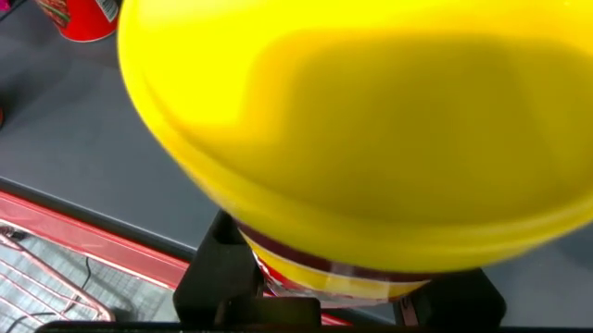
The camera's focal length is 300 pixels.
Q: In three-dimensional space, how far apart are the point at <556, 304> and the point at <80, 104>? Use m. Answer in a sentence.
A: The distance is about 0.39 m.
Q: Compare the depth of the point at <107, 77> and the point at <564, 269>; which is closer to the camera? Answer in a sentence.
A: That's the point at <564, 269>.
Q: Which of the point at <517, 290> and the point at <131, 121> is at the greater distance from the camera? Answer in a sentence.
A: I think the point at <131, 121>.
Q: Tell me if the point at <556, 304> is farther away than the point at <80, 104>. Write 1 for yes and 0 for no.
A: 0
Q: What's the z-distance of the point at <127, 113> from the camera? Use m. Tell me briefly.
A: Around 0.26 m.
